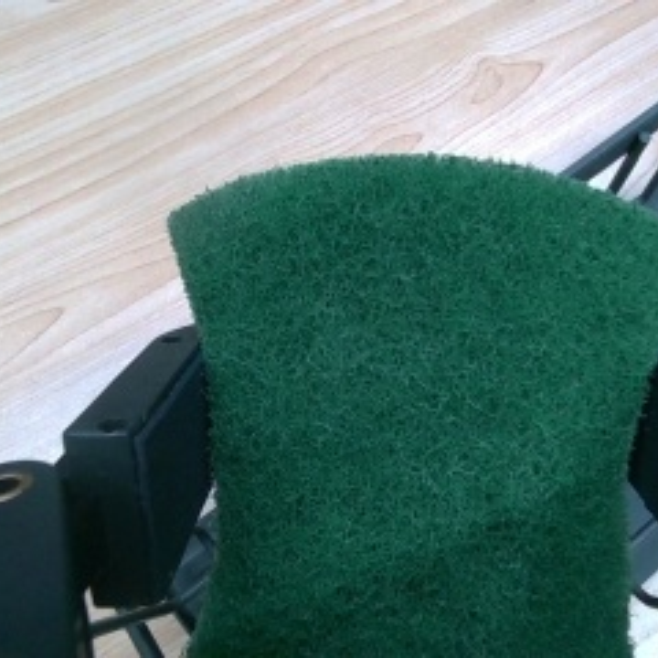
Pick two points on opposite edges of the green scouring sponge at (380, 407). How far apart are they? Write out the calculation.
True span ≈ 5.8 cm
Opposite edges: (212, 407), (640, 407)
Apparent span = 640 − 212 = 428 px
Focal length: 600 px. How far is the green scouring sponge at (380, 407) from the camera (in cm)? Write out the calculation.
Distance = focal length × true span ÷ apparent span = 600 × 5.8 ÷ 428 = 8.1 cm
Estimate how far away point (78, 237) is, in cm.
24.3
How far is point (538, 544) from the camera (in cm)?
7.8
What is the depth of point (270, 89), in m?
0.266
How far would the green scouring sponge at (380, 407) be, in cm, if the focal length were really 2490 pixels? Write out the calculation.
Distance = focal length × true span ÷ apparent span = 2490 × 5.8 ÷ 428 = 33.7 cm
